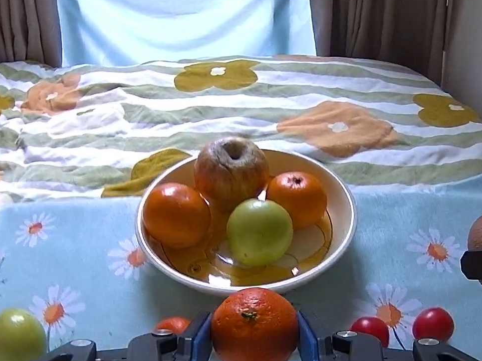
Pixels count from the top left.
**Question:** In which direction, rightward or leftward from the camera, would a sideways sweep of the mandarin at (x=176, y=216) bring it into contact with the green apple at (x=260, y=225)?
**Answer:** rightward

**Question:** In the picture, if the green apple at (x=260, y=225) slid a little to the left, would the sideways gap between the green apple at (x=260, y=225) and the mandarin at (x=176, y=216) widen?
**Answer:** no

